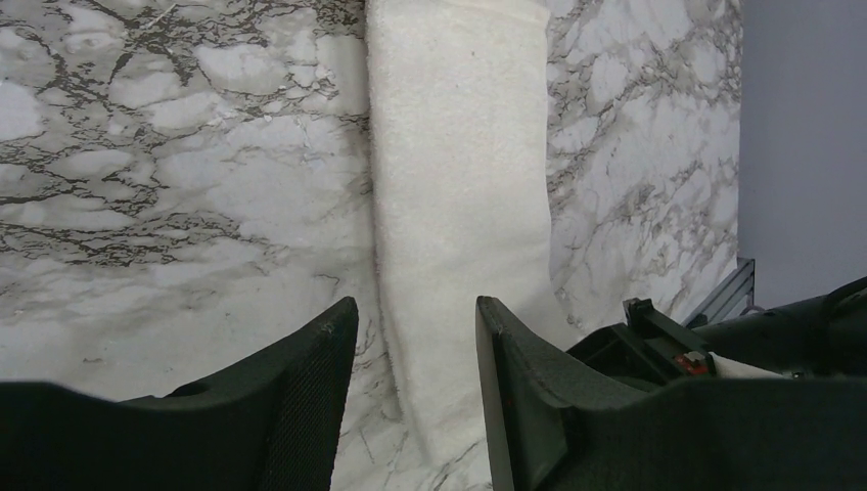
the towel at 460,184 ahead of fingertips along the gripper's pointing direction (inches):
5.2
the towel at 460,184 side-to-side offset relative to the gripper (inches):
0.9 to the right
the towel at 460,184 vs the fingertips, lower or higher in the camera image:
higher
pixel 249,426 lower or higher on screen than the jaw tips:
lower
